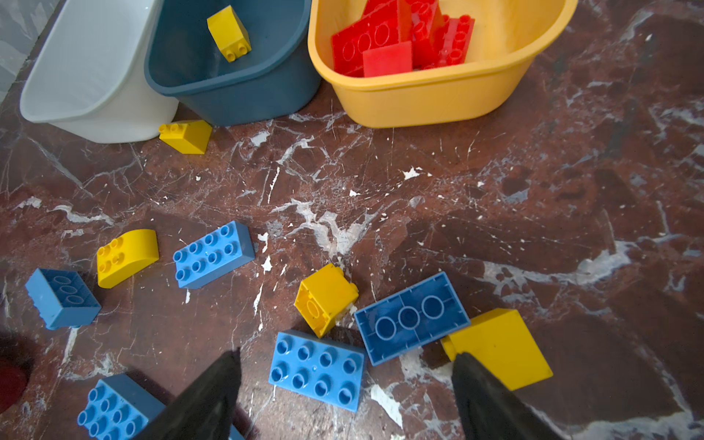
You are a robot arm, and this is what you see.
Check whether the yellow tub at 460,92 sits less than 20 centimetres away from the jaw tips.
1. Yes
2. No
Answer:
1
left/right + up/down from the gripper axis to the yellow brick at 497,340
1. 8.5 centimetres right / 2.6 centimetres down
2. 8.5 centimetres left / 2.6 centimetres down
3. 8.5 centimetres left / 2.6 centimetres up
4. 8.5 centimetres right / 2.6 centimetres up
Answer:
1
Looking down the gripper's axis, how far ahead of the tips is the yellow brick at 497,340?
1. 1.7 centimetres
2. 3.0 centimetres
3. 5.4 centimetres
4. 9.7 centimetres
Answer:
2
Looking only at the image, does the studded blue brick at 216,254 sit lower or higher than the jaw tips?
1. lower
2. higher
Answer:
2
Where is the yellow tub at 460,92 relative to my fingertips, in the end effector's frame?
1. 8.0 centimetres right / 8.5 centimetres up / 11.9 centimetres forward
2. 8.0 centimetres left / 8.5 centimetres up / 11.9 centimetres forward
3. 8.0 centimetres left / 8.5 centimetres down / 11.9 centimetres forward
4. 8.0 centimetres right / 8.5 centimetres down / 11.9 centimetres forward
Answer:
1
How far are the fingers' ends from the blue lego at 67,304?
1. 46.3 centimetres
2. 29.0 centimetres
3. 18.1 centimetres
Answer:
2
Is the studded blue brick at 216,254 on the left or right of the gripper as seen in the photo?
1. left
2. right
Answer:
1
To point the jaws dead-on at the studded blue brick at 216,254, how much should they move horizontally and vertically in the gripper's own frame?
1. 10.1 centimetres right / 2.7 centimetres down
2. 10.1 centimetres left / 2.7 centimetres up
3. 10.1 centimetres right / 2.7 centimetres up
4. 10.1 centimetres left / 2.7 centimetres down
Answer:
4
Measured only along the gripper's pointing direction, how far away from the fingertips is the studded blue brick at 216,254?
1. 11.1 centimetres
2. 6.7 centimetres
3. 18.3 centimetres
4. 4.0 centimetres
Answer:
1
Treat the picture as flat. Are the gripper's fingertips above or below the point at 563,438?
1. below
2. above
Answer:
2
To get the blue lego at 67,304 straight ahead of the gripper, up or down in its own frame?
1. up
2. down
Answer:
2
